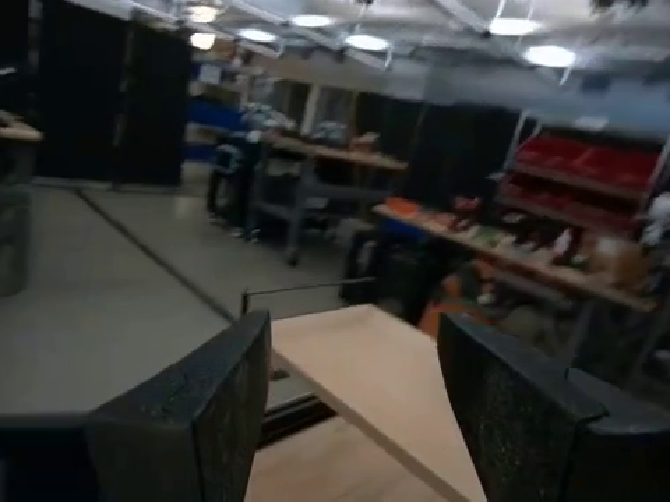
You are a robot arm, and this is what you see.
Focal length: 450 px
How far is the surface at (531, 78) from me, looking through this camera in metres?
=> Roughly 4.54 meters from the viewpoint.
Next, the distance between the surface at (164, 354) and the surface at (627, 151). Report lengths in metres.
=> Roughly 3.67 meters.
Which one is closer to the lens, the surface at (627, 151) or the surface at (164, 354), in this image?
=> The surface at (164, 354), by the look of it.
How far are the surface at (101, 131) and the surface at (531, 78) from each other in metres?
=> Approximately 4.20 meters.
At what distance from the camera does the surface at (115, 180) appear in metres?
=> I'd estimate 4.35 meters.
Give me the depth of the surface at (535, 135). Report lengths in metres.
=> It's about 4.13 meters away.
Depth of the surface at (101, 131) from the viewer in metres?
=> Maybe 4.14 meters.
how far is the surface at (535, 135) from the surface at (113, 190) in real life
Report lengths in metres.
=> I get 4.08 meters.
